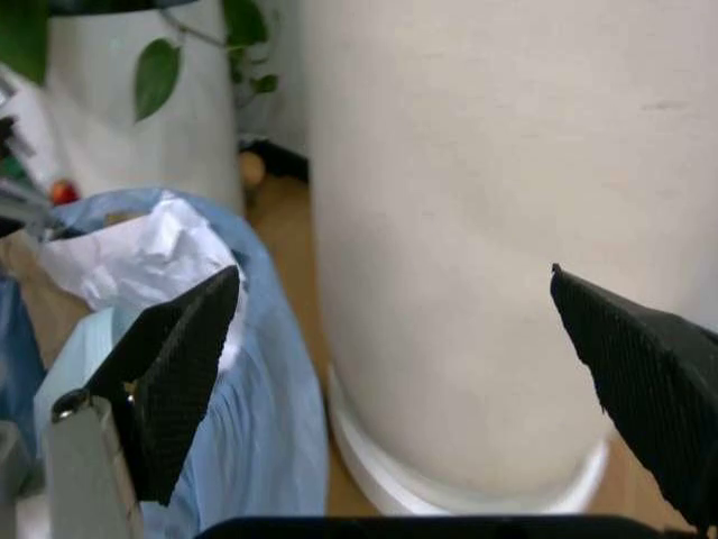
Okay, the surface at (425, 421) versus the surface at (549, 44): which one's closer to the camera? the surface at (549, 44)
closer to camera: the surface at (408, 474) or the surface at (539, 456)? the surface at (539, 456)
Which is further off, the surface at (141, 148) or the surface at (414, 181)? the surface at (141, 148)
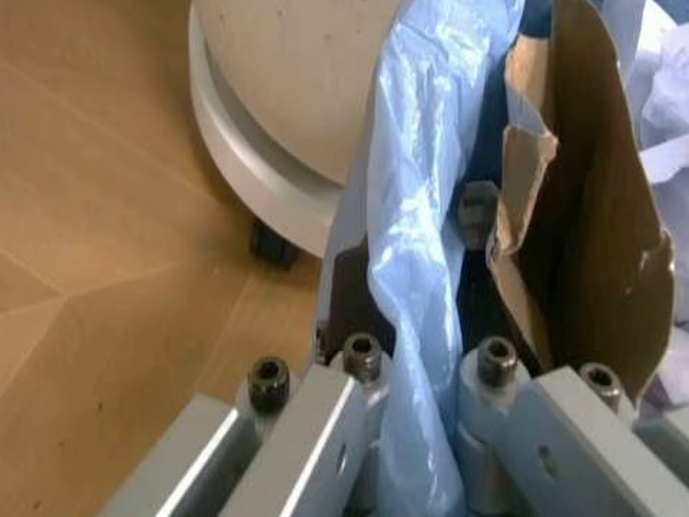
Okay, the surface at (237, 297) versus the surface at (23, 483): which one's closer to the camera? the surface at (23, 483)
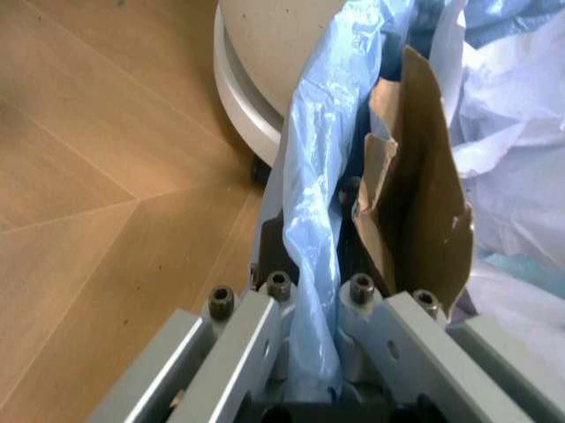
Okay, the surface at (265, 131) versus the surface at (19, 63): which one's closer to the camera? the surface at (265, 131)
